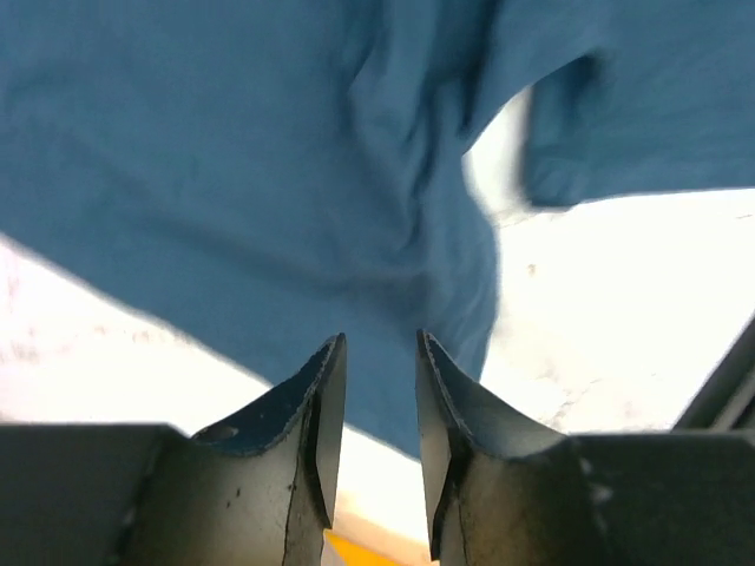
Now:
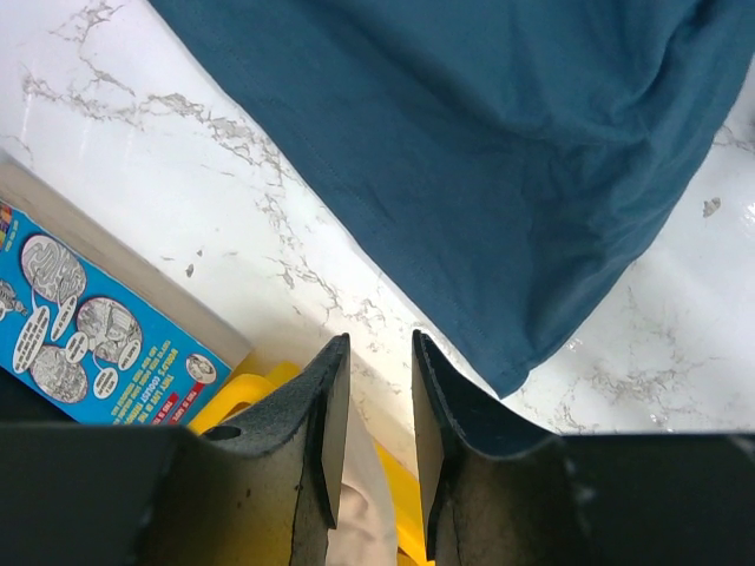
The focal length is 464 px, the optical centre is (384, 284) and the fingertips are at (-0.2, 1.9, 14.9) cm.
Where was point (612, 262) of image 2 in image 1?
[465, 344]
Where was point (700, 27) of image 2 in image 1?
[428, 181]
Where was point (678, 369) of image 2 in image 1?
[572, 400]
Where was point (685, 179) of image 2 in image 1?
[484, 272]
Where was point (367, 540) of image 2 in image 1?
out of view
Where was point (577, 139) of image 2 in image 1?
[383, 279]
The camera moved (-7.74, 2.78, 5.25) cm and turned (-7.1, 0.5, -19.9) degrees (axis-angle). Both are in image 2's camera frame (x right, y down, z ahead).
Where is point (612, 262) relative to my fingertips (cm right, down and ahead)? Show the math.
In image 1: (465, 344)
Lens distortion: small
Without the rotation = (465, 344) rotated by (7.1, -0.5, 19.9) degrees = (445, 310)
Shift in x = 445 - 612 = -167 px
Pixels from centre = 445 - 384 = 61 px
Depth = (focal length × move right - pixels from centre × move ahead) / shift = (464 × (-7.74) - 61 × 5.25) / (-167) = (-3591.36 - 320.25) / (-167) = -3911.61 / (-167) = 23.4 cm
Right of the camera = (x - centre x) × depth / focal length = (612 - 384) × 23.4 / 464 = 11.5 cm
Down from the camera = (y - centre y) × depth / focal length = (262 - 284) × 23.4 / 464 = -1.1 cm
From the fingertips = (right, down, depth) - fingertips = (11.5, -1.1, 23.4) - (-0.2, 1.9, 14.9) = (11.7, -3.0, 8.5) cm
Would closing now pinch that exact spot? no
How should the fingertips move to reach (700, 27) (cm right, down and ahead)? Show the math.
In image 1: (428, 181)
Lens distortion: small
Without the rotation = (428, 181) rotated by (7.1, -0.5, 19.9) degrees = (469, 141)
Shift in x = 469 - 700 = -231 px
Pixels from centre = 469 - 384 = 85 px
Depth = (focal length × move right - pixels from centre × move ahead) / shift = (464 × (-7.74) - 85 × 5.25) / (-231) = (-3591.36 - 446.25) / (-231) = -4037.61 / (-231) = 17.5 cm
Right of the camera ≈ 12.1 cm
Down from the camera ≈ -9.8 cm
From the fingertips = (right, down, depth) - fingertips = (12.1, -9.8, 17.5) - (-0.2, 1.9, 14.9) = (12.3, -11.7, 2.6) cm
Would closing now pinch that exact spot? no
